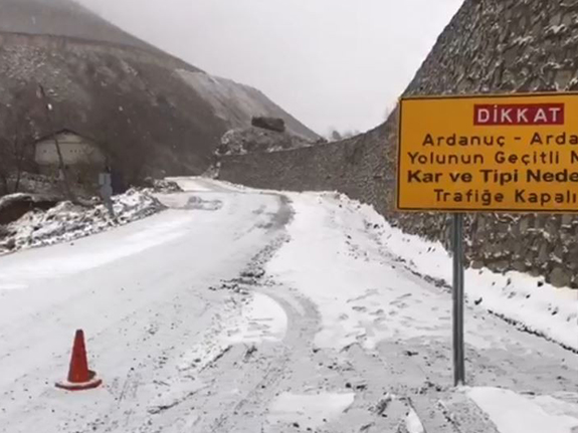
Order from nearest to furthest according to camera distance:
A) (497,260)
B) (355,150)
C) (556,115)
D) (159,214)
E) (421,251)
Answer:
(556,115) → (497,260) → (421,251) → (159,214) → (355,150)

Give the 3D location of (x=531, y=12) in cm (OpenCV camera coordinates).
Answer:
(344, -290, 1001)

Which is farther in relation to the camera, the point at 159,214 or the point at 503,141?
the point at 159,214

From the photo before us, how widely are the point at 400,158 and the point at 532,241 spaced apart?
4.21 m

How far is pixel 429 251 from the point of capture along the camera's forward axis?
13.2 meters

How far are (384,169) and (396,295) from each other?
11.9 meters

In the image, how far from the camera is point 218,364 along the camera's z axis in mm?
6372

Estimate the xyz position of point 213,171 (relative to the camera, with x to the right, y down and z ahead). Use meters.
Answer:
(-6.65, -3.99, 62.53)

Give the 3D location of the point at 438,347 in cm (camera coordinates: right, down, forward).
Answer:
(146, 127, 688)

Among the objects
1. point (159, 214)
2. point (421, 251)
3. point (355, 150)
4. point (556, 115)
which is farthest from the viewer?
point (355, 150)

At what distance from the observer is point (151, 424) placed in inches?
192

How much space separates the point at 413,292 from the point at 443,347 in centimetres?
300

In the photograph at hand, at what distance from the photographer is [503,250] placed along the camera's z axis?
9.96 m

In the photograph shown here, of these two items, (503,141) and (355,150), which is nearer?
(503,141)

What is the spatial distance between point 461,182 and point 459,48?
9058 mm

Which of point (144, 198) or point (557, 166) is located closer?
point (557, 166)

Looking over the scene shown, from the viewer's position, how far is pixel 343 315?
836cm

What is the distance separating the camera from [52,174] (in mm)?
57703

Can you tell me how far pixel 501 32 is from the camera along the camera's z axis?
11.2 metres

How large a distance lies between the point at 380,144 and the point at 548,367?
16.7 metres

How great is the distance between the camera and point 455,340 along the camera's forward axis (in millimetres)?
5518

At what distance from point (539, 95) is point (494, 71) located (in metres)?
6.43

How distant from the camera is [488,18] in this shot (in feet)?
39.5
